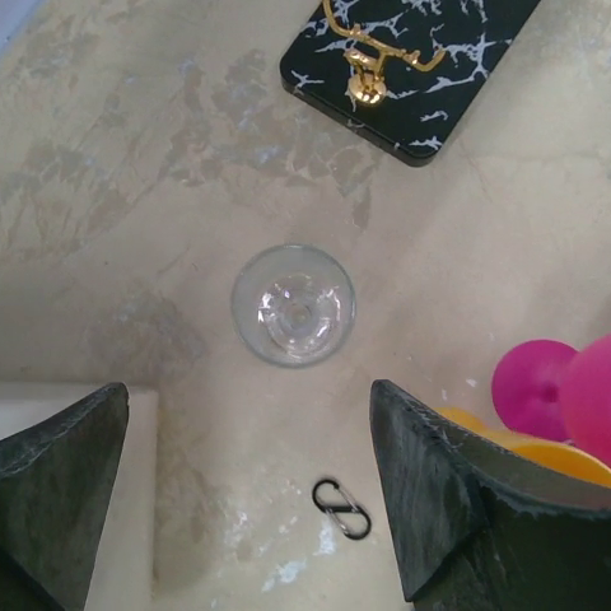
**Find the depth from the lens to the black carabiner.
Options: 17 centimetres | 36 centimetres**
36 centimetres

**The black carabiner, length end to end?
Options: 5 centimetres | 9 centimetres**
5 centimetres

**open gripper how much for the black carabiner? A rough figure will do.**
2 centimetres

